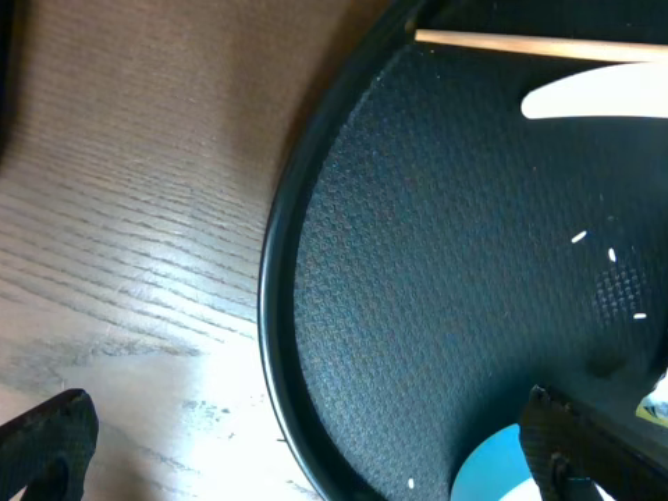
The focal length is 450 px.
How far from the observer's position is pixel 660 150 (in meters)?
0.220

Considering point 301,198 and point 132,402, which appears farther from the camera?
point 132,402

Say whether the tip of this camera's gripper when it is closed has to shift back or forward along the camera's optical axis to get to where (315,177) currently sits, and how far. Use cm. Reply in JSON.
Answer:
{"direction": "forward", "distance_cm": 10.6}

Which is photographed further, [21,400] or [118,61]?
[21,400]

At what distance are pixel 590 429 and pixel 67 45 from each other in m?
0.216

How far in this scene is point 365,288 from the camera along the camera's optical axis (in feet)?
0.721

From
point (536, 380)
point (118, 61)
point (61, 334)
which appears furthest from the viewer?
point (536, 380)

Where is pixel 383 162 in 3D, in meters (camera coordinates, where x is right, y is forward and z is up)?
(0.022, 0.205, 0.040)

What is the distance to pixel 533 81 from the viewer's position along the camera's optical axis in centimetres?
20.3

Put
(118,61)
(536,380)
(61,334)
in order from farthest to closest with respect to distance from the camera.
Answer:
(536,380), (61,334), (118,61)

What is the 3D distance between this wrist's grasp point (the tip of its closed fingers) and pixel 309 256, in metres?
0.121

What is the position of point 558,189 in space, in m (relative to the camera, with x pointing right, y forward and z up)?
(0.106, 0.219, 0.029)

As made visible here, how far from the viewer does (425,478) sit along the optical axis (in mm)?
253

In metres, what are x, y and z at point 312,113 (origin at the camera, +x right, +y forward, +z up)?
(-0.009, 0.186, 0.056)

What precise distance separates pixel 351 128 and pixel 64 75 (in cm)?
12.3

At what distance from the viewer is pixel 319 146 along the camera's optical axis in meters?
0.190

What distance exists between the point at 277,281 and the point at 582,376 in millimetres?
174

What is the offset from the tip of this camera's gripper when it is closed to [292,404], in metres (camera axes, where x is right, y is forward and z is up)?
(-0.014, 0.124, -0.041)

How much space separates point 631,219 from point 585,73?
76mm

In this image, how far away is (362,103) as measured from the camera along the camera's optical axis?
0.645 ft

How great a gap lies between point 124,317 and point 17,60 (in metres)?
0.120

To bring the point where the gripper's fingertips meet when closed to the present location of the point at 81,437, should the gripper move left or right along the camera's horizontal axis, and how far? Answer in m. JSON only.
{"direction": "left", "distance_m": 0.045}

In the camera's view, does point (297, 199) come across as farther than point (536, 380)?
No

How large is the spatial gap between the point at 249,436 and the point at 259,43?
0.633 ft

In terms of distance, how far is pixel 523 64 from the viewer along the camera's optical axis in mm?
201

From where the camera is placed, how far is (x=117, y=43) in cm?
18.2

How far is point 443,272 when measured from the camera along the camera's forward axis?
0.223 meters
